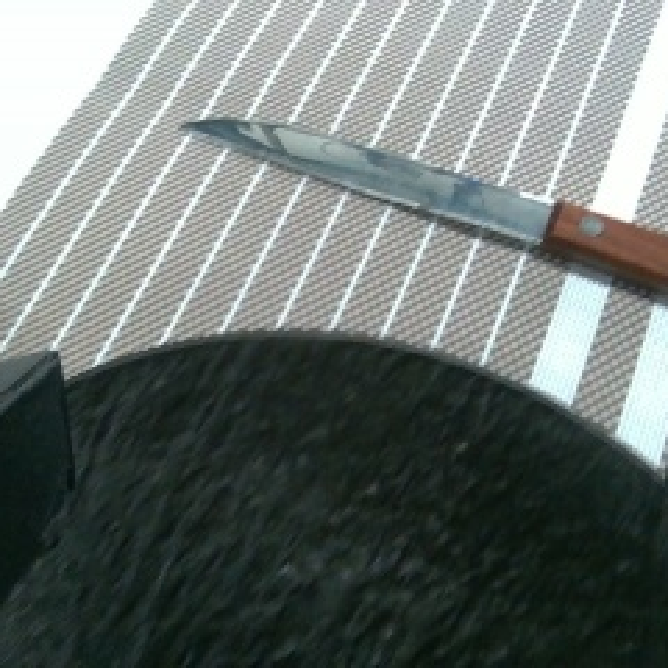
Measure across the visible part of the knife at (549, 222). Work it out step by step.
Real size ≈ 1.2 cm
Edge pixels: (542, 245), (557, 200)
Size in the image = √((557 − 542)² + (245 − 200)²) = 47 px
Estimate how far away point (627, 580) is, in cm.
11.4
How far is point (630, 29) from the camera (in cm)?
18.7
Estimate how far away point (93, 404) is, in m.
0.127
